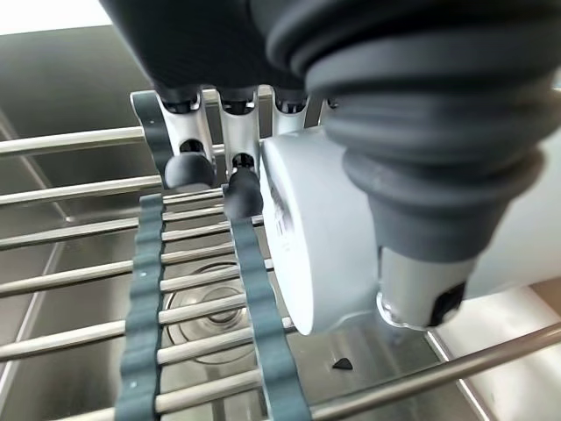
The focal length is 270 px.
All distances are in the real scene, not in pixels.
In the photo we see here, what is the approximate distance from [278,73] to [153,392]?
156 millimetres

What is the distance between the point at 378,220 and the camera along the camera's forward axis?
0.221 ft

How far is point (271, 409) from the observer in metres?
0.116

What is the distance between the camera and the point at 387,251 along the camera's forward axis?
0.234 feet

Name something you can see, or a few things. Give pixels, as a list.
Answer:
- white cup (320, 233)
- wire rack (106, 329)

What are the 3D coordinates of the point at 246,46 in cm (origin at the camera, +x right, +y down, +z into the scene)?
(-0.9, -4.6, 6.9)

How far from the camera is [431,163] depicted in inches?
2.01

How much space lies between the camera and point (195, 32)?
67 mm

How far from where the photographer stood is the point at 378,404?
13.3 centimetres

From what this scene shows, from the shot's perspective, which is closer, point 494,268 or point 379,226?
point 379,226

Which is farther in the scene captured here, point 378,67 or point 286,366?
point 286,366

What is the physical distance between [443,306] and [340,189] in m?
0.048

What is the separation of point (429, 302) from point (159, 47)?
0.326ft

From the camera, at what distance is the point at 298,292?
4.61 inches

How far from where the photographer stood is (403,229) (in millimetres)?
62

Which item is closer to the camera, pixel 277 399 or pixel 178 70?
pixel 178 70

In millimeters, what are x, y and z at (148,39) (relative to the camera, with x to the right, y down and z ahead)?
(-34, -48, 70)

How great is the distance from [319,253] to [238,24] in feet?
0.227
